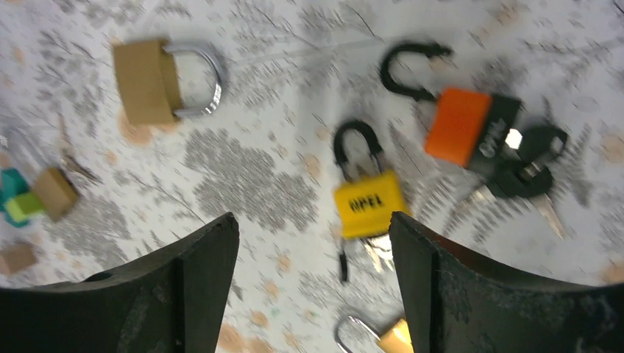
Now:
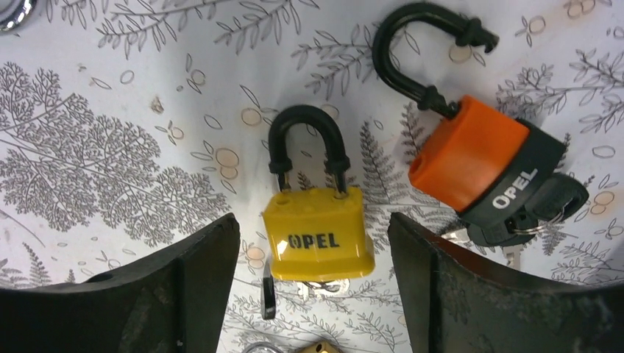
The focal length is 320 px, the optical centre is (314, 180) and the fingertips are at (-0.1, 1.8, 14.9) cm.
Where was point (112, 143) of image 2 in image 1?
[250, 163]
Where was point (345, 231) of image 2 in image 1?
[384, 191]
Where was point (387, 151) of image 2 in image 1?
[408, 136]
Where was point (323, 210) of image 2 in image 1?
[369, 182]
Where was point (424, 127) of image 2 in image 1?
[430, 116]
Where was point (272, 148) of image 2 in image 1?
[335, 149]
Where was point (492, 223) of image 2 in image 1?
[500, 176]
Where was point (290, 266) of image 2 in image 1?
[352, 225]
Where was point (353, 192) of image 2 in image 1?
[390, 168]
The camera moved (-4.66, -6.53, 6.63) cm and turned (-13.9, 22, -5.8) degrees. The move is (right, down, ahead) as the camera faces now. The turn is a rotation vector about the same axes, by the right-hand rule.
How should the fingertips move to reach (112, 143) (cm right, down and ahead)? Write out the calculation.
Same point in image 1: (250, 163)
Lens distortion: small
Corrected for the turn = (250, 163) rotated by (13.9, -22, 5.8) degrees = (103, 56)
Shift in y = 56 - 143 = -87 px
Pixels from centre = 56 - 180 = -124 px
Depth = (focal length * move down - pixels from centre * move ahead) / shift = (320 * (-6.53) - (-124) * 6.63) / (-87) = (-2089.6 - (-822.12)) / (-87) = -1267.48 / (-87) = 14.6 cm
Right of the camera: about -9.4 cm
Down from the camera: about -1.7 cm
From the fingertips = (right, down, depth) - fingertips = (-9.4, -1.7, 14.6) - (-0.1, 1.8, 14.9) = (-9.3, -3.5, -0.3) cm
Between the fingers? no
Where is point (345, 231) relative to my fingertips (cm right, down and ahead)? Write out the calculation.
Same point in image 1: (384, 191)
Lens distortion: small
Corrected for the turn = (384, 191) rotated by (13.9, -22, 5.8) degrees = (262, 113)
Shift in y = 113 - 231 = -118 px
Pixels from centre = 113 - 180 = -67 px
Depth = (focal length * move down - pixels from centre * move ahead) / shift = (320 * (-6.53) - (-67) * 6.63) / (-118) = (-2089.6 - (-444.21)) / (-118) = -1645.39 / (-118) = 13.9 cm
Right of the camera = (x - centre x) * depth / focal length = (345 - 314) * 13.9 / 320 = 1.3 cm
Down from the camera = (y - centre y) * depth / focal length = (231 - 180) * 13.9 / 320 = 2.2 cm
From the fingertips = (right, down, depth) - fingertips = (1.3, 2.2, 13.9) - (-0.1, 1.8, 14.9) = (1.4, 0.4, -1.0) cm
Between the fingers? yes
